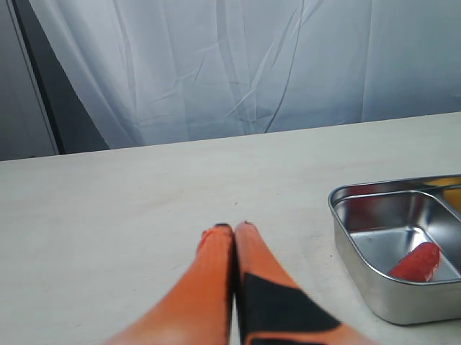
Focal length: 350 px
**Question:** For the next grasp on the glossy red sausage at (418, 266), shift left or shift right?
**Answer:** right

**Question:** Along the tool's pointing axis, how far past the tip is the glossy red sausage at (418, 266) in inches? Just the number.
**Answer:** 7.3

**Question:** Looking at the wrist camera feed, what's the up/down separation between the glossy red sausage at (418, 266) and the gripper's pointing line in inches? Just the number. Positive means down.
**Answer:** 5.8

